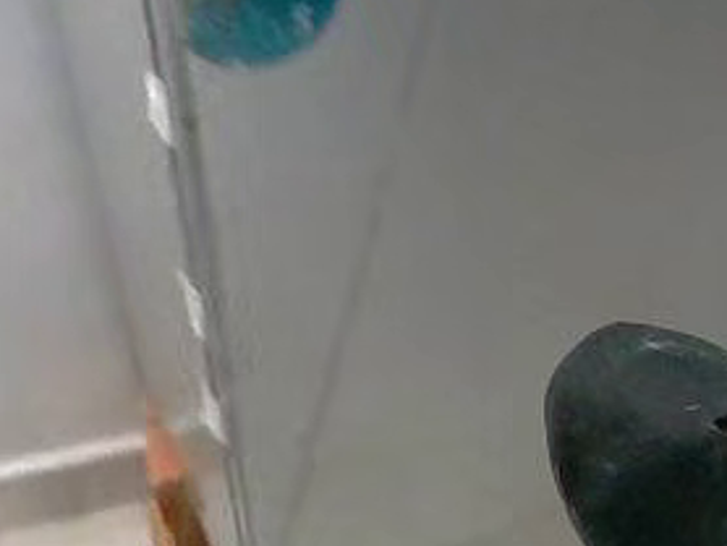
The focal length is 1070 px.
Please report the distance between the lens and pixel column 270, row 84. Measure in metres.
approximately 0.530 metres
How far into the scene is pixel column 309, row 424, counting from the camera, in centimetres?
approximately 64.2 centimetres
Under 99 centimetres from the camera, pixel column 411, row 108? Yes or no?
yes
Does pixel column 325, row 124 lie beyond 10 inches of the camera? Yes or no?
yes
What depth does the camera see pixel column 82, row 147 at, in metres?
approximately 1.025 metres
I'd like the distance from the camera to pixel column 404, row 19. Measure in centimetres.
approximately 54.2 centimetres
